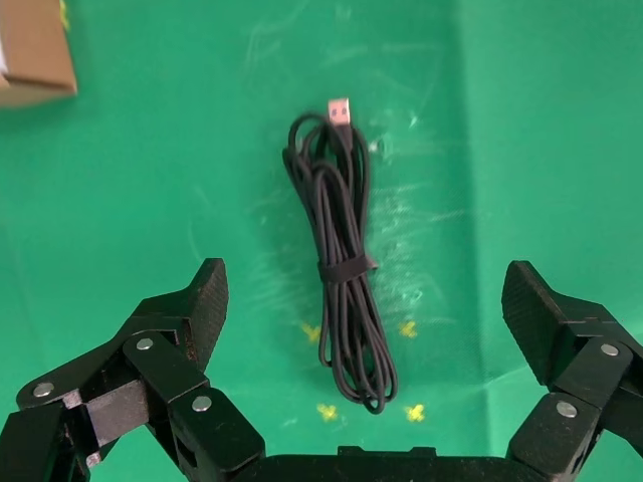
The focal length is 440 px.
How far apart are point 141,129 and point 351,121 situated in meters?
0.135

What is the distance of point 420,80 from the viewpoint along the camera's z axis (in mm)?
244

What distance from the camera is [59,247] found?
0.314m

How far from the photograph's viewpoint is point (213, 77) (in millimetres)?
267

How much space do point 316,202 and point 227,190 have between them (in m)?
0.063

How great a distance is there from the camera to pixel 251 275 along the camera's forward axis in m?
0.289

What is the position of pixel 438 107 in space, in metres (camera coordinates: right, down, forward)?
(0.067, -0.075, 0.245)

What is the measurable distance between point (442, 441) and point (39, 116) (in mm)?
345

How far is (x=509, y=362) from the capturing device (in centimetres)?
26.9

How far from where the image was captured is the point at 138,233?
29.9cm

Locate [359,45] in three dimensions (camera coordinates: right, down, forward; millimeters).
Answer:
(22, -111, 247)

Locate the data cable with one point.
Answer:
(342, 271)

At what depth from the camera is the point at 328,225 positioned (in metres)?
0.257

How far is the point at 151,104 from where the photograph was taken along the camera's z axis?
0.279 m

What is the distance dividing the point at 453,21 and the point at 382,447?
10.70 inches
